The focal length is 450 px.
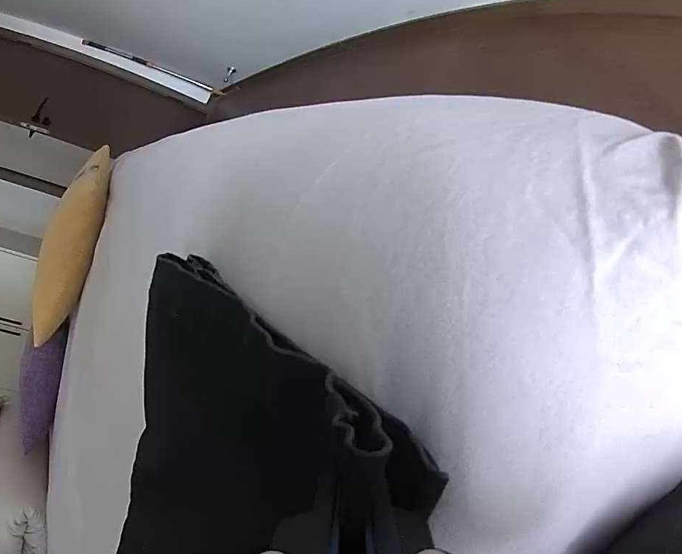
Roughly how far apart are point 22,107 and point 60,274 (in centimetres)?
166.6

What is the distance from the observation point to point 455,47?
94.8cm

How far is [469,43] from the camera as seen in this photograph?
0.911 m

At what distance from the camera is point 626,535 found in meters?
0.087

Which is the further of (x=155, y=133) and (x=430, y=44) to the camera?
(x=155, y=133)

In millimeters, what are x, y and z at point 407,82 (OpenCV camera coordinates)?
(160, -489, 1042)

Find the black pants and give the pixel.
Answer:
(237,407)

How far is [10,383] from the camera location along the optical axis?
2.131 meters

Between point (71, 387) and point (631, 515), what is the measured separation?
96.5cm

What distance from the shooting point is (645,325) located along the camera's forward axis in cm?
9.2

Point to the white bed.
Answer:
(500,290)

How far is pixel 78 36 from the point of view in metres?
2.064

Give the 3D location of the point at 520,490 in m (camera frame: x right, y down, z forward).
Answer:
(0.043, 0.050, 0.093)

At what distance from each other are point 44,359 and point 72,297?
24.2 centimetres

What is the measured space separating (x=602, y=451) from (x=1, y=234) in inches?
116.77

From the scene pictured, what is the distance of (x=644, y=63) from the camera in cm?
57.5

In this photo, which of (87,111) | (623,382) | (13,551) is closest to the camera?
(623,382)

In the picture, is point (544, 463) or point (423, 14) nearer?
point (544, 463)

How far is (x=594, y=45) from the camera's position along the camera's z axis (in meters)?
0.660
